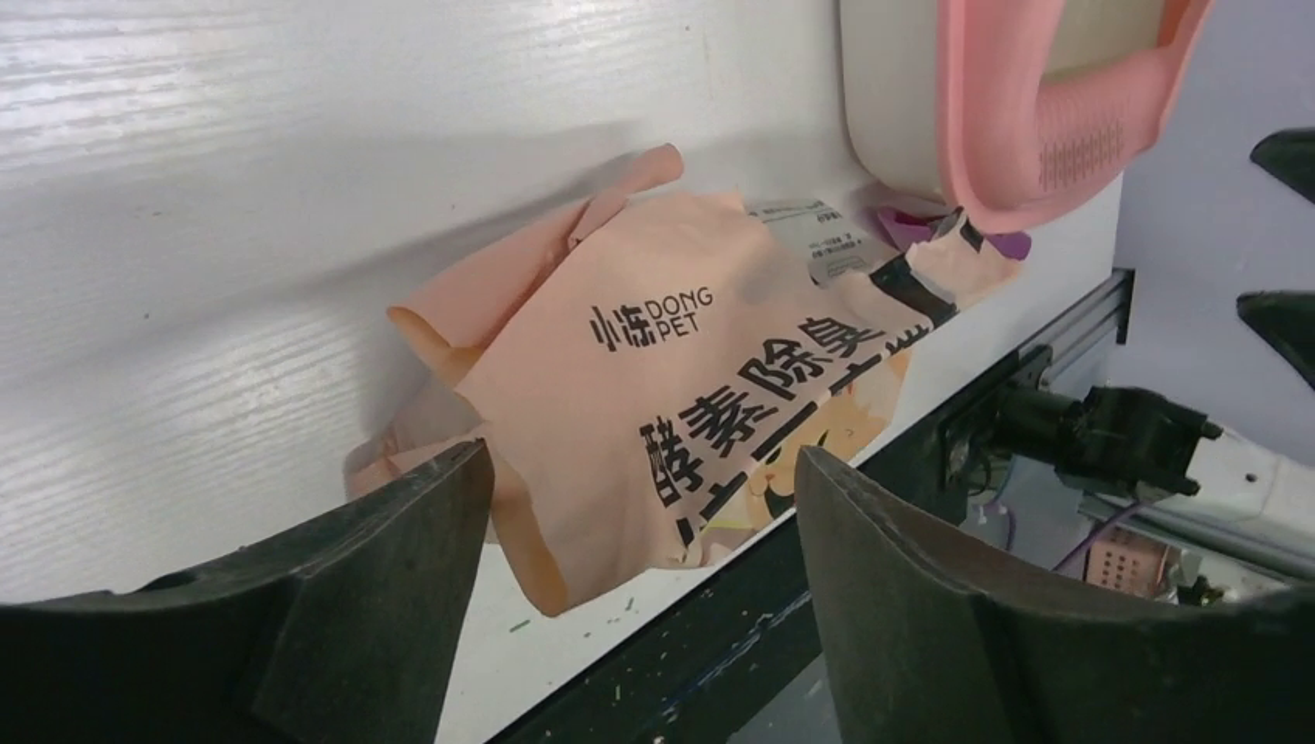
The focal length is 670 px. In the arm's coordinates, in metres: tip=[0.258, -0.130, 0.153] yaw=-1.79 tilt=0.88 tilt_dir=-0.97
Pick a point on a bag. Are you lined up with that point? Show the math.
Bag: pixel (645, 347)
Going straight down, the gripper lands at: (586, 424)
Offset right in the picture ≈ 0.028 m
Offset up in the picture ≈ 0.013 m
Picture right, in the arm's axes = (cos(yaw), sin(yaw)) = (cos(-1.79), sin(-1.79)) = (-0.217, -0.976)
Picture up, in the arm's axes = (-sin(yaw), cos(yaw)) = (0.976, -0.217)
Move = offset right × picture right + offset up × picture up = 0.028 × (-0.217, -0.976) + 0.013 × (0.976, -0.217) = (0.007, -0.030) m
New position = tip + move = (0.258, -0.130) + (0.007, -0.030) = (0.265, -0.160) m
Distance to move = √(0.007² + (-0.030)²) = 0.031 m
Lined up (within 0.02 m)? 0.031 ≥ 0.02, so no
